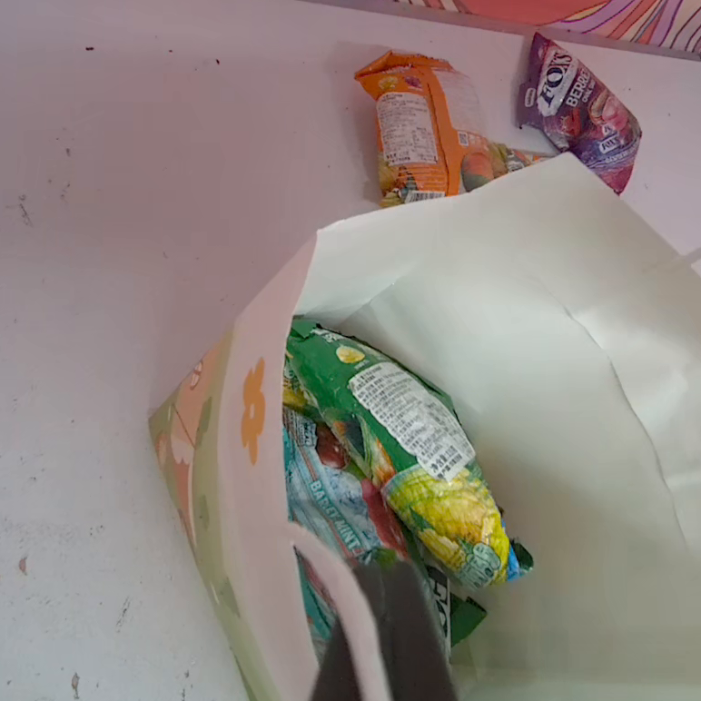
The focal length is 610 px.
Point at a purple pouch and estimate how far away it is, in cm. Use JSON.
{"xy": [568, 103], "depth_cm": 62.8}
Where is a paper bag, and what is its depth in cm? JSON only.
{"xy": [659, 679], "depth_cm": 24.9}
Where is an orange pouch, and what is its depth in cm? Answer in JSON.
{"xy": [435, 161], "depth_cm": 50.3}
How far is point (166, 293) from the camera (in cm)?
41.5
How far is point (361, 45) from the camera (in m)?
0.582
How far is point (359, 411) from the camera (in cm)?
29.3
